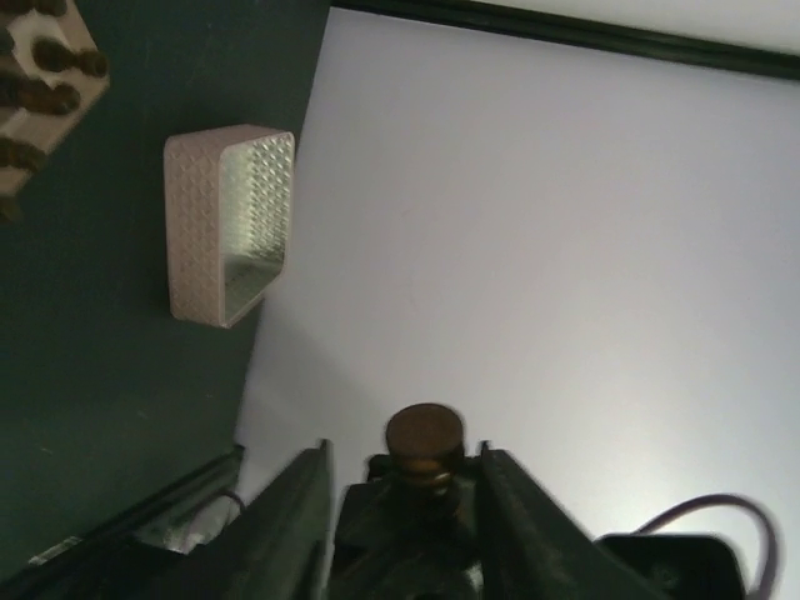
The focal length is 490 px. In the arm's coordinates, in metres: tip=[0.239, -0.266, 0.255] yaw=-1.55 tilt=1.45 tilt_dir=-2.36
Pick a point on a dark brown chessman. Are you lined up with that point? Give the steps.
Dark brown chessman: at (54, 56)
Spot straight below the gripper: (405, 472)
Error right in the image ≈ 0.159 m (measured in the arm's xy plane; from this camera angle, the point appears left of the landing spot)
Error up in the image ≈ -0.088 m (measured in the arm's xy plane; from this camera angle, the point appears above the landing spot)
Image right, in the arm's axes = (cos(yaw), sin(yaw)) = (cos(-1.55), sin(-1.55)) = (0.021, -1.000)
Image up, in the arm's axes = (-sin(yaw), cos(yaw)) = (1.000, 0.021)
Move = error right · image right + error up · image up = 0.159 · (0.021, -1.000) + (-0.088) · (1.000, 0.021) = (-0.085, -0.161) m
New position = tip + move = (0.239, -0.266) + (-0.085, -0.161) = (0.154, -0.427) m
Distance to move = √((-0.085)² + (-0.161)²) = 0.182 m
Lined up (within 0.02 m)? 0.182 ≥ 0.02, so no
